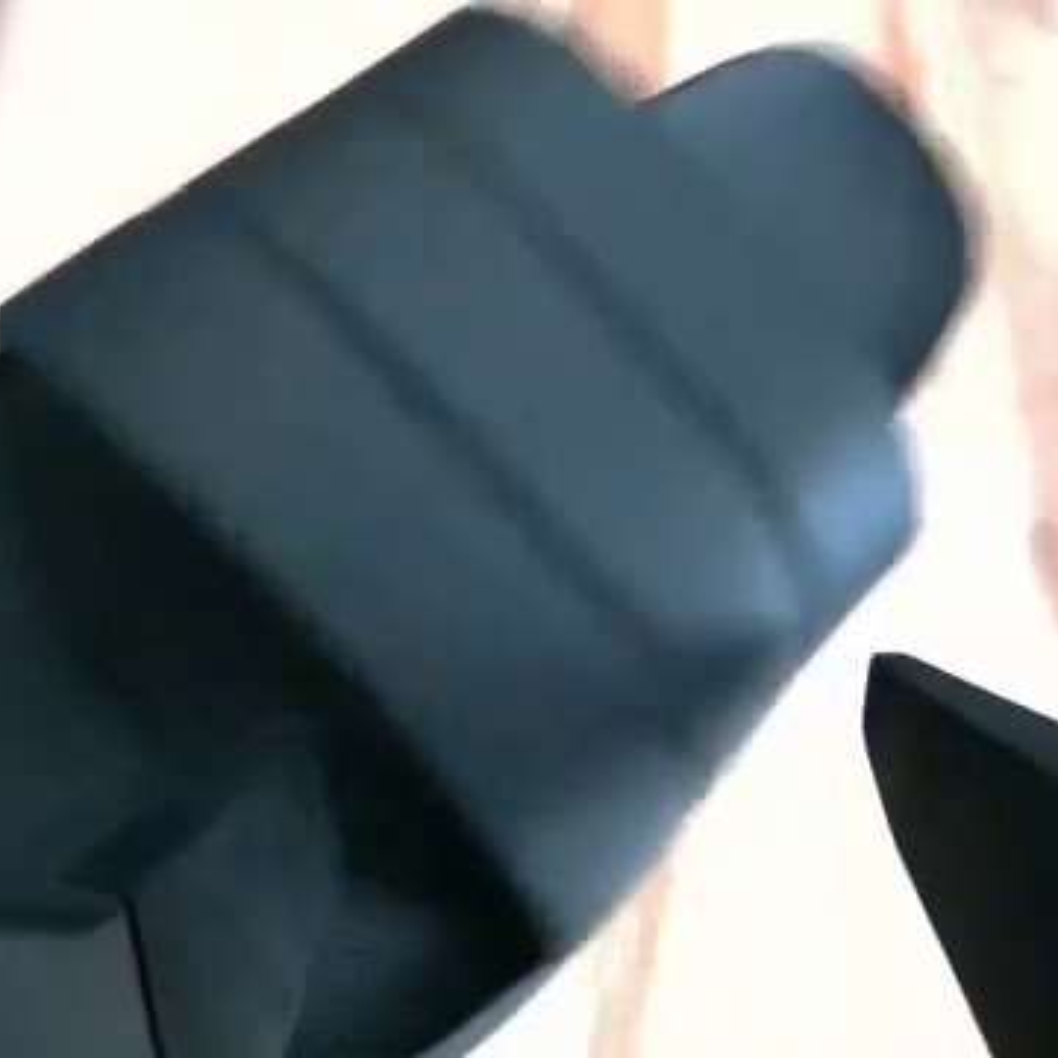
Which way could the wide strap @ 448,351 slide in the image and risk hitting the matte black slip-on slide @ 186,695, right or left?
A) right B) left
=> B
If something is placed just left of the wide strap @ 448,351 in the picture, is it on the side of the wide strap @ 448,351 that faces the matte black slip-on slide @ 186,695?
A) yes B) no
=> A
